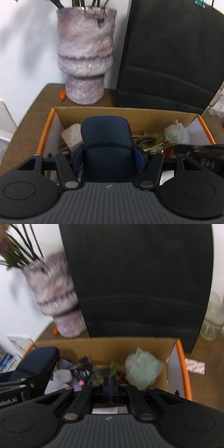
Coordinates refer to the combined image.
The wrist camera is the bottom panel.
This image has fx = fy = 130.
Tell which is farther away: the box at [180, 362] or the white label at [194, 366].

The white label is further.

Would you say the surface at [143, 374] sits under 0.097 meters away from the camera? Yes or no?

no

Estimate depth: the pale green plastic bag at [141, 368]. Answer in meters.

Roughly 0.20 meters from the viewpoint.

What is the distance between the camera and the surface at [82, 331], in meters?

It's roughly 0.37 meters from the lens.

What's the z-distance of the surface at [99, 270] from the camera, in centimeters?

Estimated at 21 centimeters.

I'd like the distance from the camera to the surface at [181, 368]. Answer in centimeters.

The depth is 16 centimeters.

